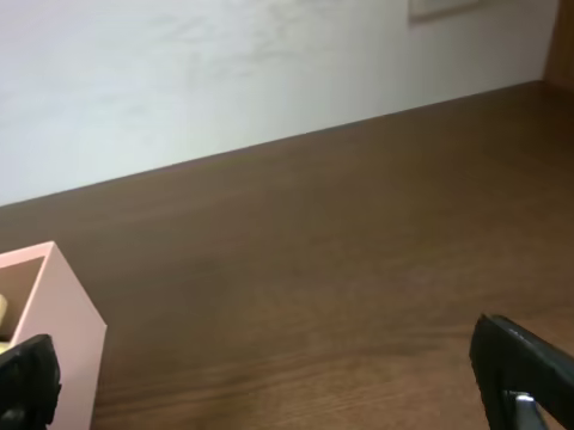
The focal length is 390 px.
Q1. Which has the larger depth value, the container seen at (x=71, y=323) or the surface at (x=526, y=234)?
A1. the surface at (x=526, y=234)

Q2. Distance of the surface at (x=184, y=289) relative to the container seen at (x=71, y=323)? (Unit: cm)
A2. 11.2 cm

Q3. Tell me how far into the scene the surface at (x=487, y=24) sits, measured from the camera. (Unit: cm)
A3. 60.9 cm

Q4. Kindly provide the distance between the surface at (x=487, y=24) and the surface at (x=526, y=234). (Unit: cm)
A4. 38.9 cm

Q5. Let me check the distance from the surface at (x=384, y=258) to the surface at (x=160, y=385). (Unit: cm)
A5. 22.5 cm

